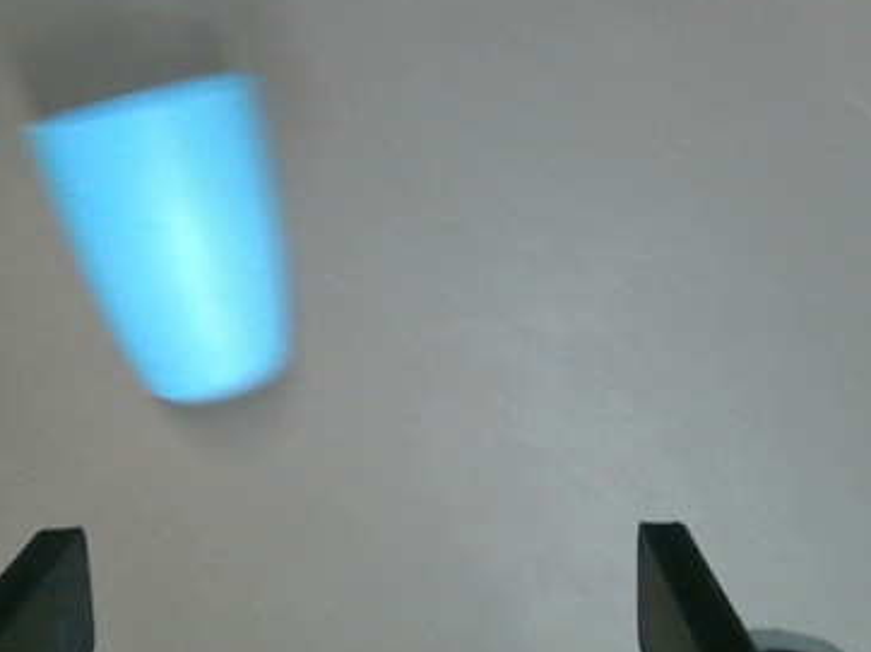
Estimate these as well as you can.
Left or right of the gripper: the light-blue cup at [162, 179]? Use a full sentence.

The side of the gripper that the light-blue cup at [162, 179] is on is the left.

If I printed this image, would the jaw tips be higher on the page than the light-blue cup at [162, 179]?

No.

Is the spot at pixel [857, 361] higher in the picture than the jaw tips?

Yes.

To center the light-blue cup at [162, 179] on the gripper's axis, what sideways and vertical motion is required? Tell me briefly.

You'd move 0.075 m to the left and 0.050 m up.

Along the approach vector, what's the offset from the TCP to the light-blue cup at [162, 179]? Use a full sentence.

To be level with the light-blue cup at [162, 179], the gripper must still advance 0.152 m.

